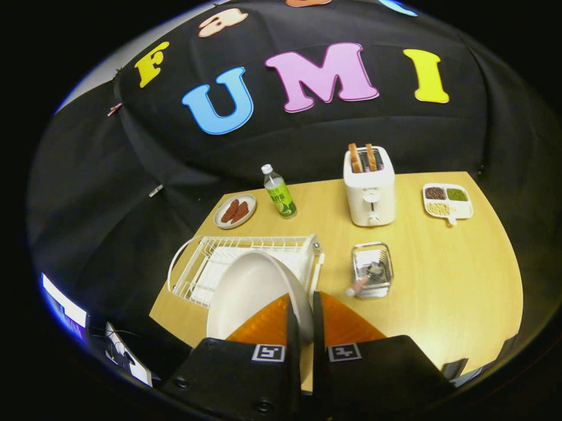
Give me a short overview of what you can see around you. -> I see a light wooden table holding several kitchen items, including a toaster with bread, a green-labelled bottle, a white rack and a few dishes. Behind it hangs black fabric with large colourful letters. My gripper is at the bottom of the view, by a smooth white piece of dishware.
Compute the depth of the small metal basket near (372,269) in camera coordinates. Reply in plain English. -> Maybe 360 millimeters.
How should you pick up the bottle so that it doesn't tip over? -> Grip its middle gently, keeping it upright.
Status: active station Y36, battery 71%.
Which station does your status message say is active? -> Station Y36
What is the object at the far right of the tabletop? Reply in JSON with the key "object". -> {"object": "small white divided tray holding different foods"}
